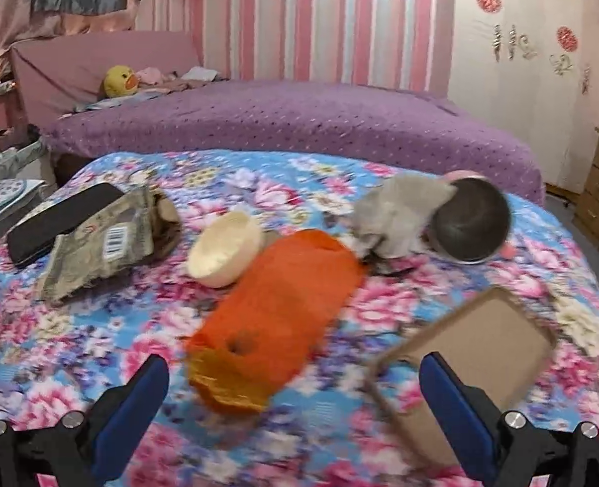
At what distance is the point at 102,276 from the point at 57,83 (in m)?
1.740

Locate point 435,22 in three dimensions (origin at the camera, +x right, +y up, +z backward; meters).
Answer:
(1.194, 1.957, -2.007)

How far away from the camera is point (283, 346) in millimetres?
162

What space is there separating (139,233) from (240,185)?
15.7cm

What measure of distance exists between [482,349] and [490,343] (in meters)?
0.010

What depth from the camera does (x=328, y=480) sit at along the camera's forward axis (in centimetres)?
10.6

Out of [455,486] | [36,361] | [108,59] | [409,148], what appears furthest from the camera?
[108,59]

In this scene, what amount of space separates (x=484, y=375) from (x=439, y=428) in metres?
0.050

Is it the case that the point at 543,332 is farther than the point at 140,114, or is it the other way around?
the point at 140,114

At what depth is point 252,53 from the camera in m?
2.488

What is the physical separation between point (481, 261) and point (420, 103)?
1434 millimetres

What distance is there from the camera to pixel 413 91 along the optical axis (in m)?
2.364

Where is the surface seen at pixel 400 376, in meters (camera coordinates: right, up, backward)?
(0.056, -0.073, -0.154)

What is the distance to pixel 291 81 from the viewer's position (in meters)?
2.261

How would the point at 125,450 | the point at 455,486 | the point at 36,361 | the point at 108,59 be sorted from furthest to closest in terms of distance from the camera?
the point at 108,59 → the point at 36,361 → the point at 455,486 → the point at 125,450

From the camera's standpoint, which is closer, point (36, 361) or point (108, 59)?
point (36, 361)

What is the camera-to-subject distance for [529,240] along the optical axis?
0.271m

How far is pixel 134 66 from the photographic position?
171.4cm

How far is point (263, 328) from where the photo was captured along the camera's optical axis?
17.0 centimetres

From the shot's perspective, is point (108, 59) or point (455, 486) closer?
point (455, 486)

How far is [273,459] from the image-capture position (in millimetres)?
114

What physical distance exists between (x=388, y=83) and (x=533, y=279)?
273.6cm

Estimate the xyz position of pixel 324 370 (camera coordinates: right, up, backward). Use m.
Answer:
(0.014, -0.068, -0.158)
